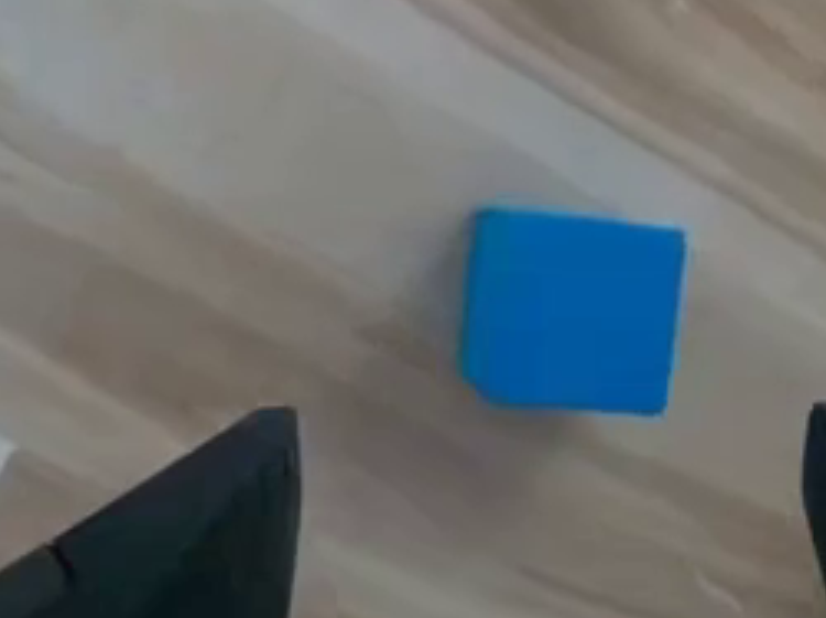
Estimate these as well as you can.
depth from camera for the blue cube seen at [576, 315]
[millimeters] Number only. 170
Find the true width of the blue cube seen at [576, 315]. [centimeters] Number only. 3.5
